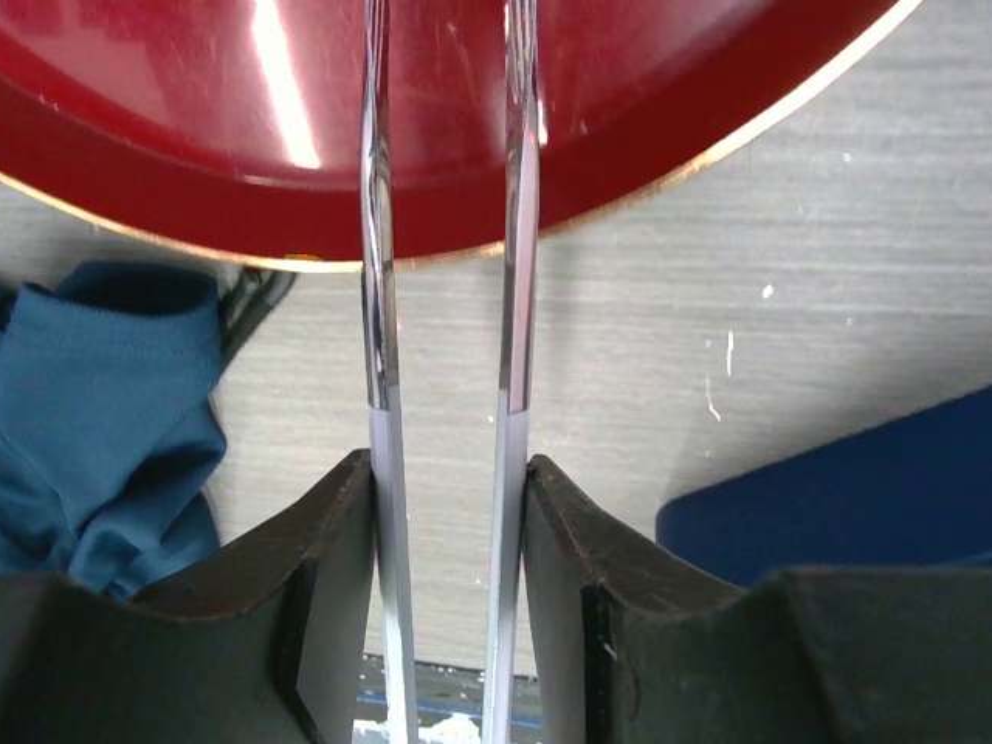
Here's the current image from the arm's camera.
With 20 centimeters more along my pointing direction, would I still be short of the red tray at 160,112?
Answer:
no
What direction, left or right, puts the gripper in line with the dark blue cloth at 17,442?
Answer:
left
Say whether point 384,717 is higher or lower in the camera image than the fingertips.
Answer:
lower
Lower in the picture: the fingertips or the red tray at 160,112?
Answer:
the fingertips
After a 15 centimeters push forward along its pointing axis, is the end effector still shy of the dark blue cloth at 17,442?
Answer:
no
